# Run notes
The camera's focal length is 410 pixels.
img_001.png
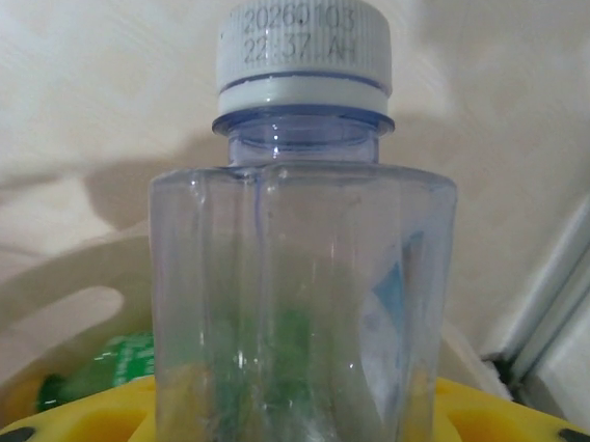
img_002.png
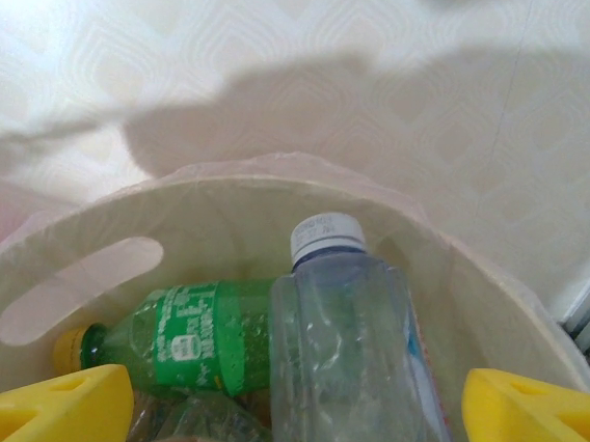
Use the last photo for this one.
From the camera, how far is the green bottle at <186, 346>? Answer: approx. 180 mm
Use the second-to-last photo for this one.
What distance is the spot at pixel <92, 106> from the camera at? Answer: approx. 218 mm
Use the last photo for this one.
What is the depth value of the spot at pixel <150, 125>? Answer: approx. 239 mm
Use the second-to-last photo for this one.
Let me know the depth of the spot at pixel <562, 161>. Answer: approx. 301 mm
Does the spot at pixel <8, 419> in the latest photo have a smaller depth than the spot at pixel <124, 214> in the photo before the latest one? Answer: yes
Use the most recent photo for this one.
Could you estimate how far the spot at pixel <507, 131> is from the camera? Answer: approx. 263 mm
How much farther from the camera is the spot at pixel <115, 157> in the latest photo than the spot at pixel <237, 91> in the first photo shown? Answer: 190 mm
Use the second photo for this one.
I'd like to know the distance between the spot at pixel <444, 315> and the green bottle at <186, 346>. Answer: approx. 116 mm
